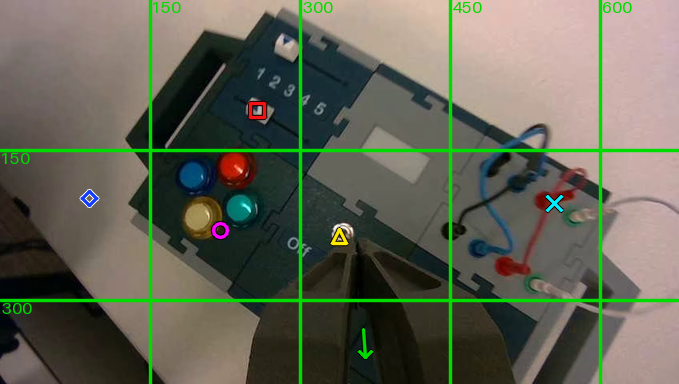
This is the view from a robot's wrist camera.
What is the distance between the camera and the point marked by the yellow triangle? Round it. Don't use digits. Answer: twenty-five centimetres
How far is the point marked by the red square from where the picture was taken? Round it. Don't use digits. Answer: twenty-six centimetres
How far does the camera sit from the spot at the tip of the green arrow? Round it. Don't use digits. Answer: twenty-four centimetres
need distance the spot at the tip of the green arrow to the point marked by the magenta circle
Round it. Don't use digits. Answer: fourteen centimetres
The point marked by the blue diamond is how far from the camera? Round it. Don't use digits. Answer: thirty-six centimetres
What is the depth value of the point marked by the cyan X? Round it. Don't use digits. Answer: twenty-four centimetres
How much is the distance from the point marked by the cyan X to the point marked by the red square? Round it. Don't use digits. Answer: twenty-three centimetres
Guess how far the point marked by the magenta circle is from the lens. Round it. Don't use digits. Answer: twenty-six centimetres
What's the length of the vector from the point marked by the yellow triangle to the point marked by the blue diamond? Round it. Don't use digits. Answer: twenty-nine centimetres
